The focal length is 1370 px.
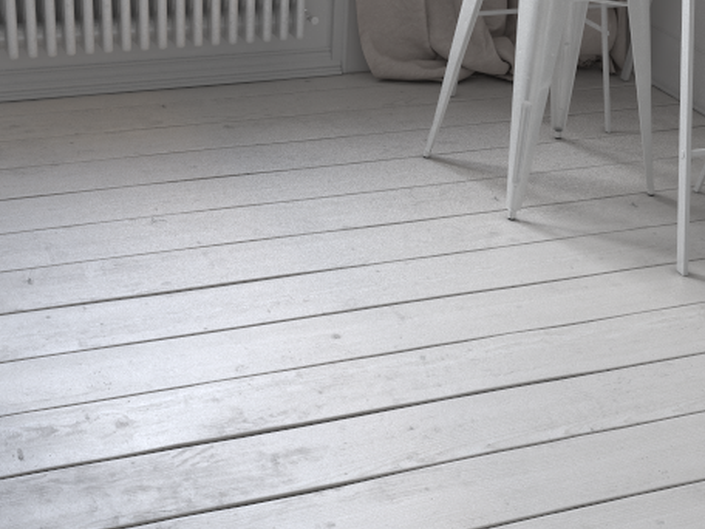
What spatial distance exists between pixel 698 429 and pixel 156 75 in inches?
77.0

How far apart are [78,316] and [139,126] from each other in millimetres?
992

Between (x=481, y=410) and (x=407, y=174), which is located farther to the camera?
(x=407, y=174)

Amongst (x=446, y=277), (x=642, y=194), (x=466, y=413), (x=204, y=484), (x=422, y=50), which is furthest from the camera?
(x=422, y=50)

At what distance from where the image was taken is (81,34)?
3520 mm

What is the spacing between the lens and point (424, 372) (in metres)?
2.45

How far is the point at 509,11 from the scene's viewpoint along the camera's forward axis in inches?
145

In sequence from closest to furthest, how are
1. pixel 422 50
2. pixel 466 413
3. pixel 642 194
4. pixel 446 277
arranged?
pixel 466 413 < pixel 446 277 < pixel 642 194 < pixel 422 50

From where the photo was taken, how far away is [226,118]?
3.55 m

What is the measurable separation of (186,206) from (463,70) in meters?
1.15

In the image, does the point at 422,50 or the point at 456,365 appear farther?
the point at 422,50

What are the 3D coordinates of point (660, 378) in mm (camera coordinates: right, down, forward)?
(558, 206, 2470)

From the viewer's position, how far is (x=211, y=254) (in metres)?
2.83

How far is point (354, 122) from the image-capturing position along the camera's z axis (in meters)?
3.57

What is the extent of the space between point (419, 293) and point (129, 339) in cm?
59

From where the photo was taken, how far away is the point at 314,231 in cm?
296

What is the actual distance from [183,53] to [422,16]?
0.67m

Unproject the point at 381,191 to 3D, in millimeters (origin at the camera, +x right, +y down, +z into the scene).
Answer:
(67, -170, 3179)

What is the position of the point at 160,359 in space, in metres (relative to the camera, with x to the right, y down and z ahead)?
(-0.34, 0.17, 2.45)

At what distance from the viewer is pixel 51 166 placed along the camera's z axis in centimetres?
321

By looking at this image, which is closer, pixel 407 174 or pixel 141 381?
pixel 141 381

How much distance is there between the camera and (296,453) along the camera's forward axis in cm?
221

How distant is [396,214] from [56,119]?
98 centimetres
